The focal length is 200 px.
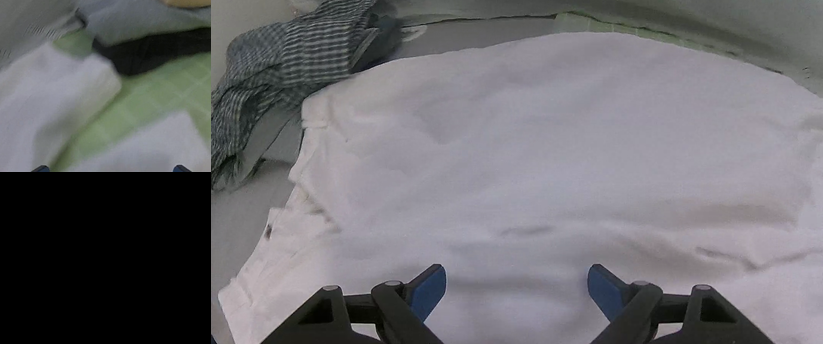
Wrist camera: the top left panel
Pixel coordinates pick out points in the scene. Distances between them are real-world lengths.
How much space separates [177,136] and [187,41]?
165 mm

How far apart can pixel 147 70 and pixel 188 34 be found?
0.086 m

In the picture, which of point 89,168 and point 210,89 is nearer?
point 89,168

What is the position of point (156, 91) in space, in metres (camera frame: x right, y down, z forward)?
(0.068, 0.006, 0.261)

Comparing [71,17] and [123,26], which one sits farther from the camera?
[71,17]

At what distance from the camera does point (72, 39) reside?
43.8 cm

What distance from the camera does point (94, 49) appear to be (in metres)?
0.371

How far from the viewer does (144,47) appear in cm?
28.3

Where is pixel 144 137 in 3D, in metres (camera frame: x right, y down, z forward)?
(0.040, 0.052, 0.198)

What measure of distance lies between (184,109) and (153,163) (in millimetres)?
86

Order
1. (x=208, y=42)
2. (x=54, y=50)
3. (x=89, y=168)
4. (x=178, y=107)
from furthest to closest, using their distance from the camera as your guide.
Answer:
(x=54, y=50) > (x=208, y=42) > (x=178, y=107) > (x=89, y=168)

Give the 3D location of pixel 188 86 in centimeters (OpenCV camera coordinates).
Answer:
(11.3, -0.2, 25.6)

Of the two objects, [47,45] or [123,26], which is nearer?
[123,26]

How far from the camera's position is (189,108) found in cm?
22.6

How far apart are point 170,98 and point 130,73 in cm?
7.4

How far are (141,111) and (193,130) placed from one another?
0.068 metres

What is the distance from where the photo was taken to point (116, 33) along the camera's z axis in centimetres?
24.8

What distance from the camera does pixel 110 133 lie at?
0.223 metres

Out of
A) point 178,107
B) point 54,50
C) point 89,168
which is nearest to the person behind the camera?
point 89,168

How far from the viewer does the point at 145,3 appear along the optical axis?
9.83 inches

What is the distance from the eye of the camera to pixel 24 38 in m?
0.429

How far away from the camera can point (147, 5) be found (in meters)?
0.248

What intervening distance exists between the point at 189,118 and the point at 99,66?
131mm
